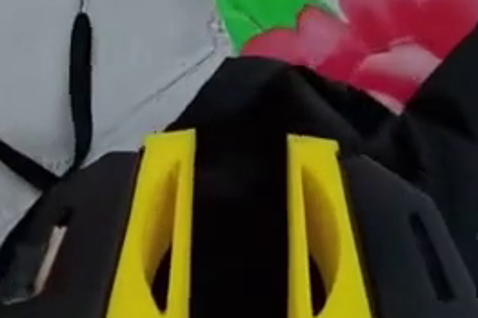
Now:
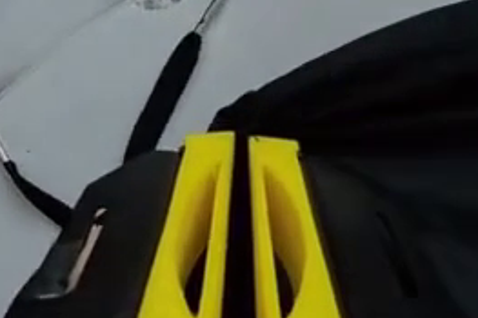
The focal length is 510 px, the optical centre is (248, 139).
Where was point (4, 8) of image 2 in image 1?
out of view
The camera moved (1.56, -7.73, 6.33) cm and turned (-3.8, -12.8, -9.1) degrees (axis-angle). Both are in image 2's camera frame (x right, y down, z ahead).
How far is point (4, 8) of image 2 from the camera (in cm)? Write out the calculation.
In image 1: out of view, so can't triangulate
Estimated depth: about 23.6 cm
